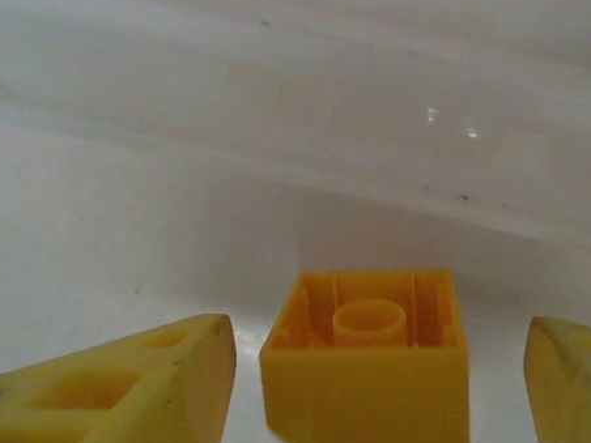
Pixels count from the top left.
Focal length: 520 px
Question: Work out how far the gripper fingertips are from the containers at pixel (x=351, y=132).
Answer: approximately 40 mm

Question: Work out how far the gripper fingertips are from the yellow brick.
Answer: approximately 18 mm

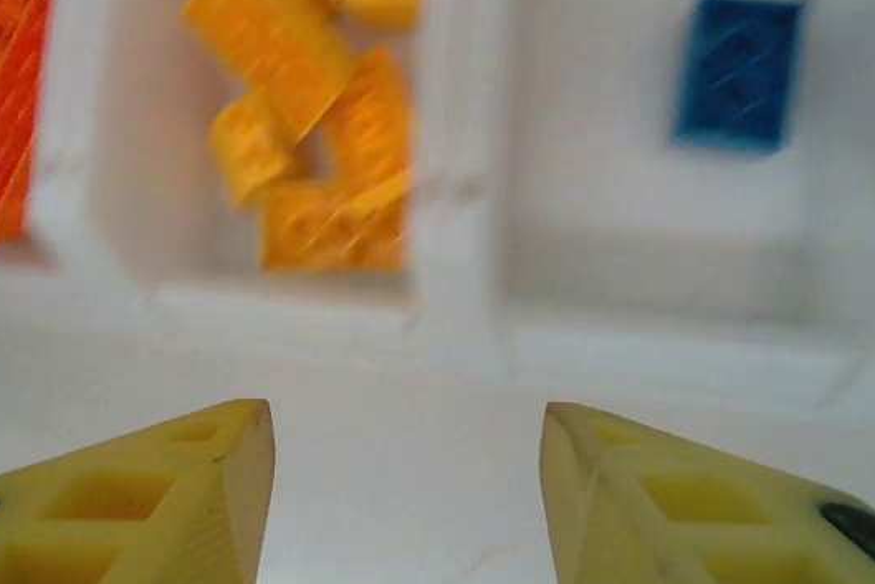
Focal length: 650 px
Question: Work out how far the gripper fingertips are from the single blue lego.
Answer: approximately 167 mm

